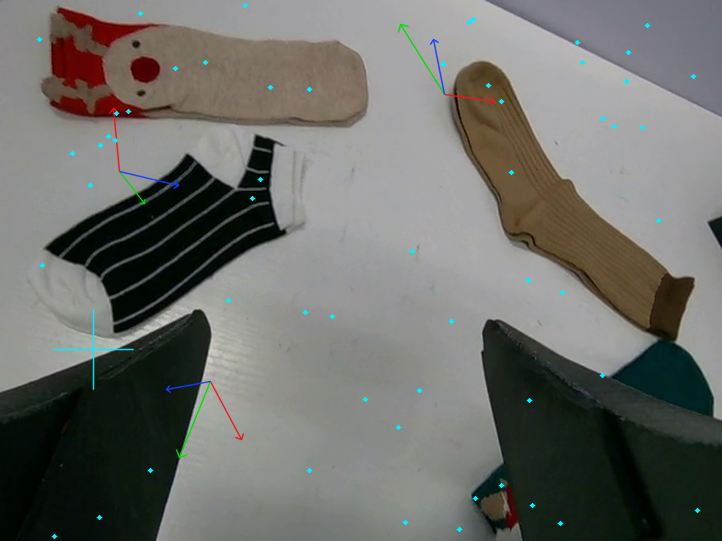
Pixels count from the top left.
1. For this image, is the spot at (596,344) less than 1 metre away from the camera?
yes
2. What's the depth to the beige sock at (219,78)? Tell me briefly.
About 0.385 metres.
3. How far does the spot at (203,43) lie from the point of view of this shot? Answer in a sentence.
The spot at (203,43) sits about 0.388 metres away.
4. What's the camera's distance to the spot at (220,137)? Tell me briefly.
0.372 metres from the camera.
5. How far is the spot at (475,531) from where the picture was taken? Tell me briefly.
Estimated at 0.349 metres.
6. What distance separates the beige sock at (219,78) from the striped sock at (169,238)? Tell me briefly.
Somewhere around 0.141 metres.
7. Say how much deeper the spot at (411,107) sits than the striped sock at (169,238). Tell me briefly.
0.106 metres behind.
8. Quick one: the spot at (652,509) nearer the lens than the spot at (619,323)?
yes
